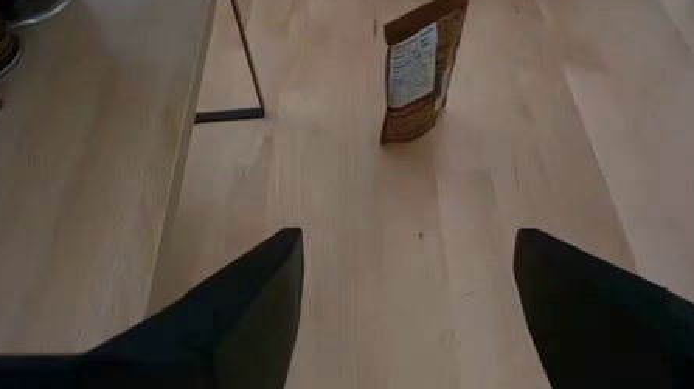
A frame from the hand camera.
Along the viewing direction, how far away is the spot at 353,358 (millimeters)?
314 millimeters

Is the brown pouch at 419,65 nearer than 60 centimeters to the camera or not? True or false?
True

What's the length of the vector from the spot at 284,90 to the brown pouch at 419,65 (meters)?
0.148 meters

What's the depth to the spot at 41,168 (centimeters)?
22.1 centimeters

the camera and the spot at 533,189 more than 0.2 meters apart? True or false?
True

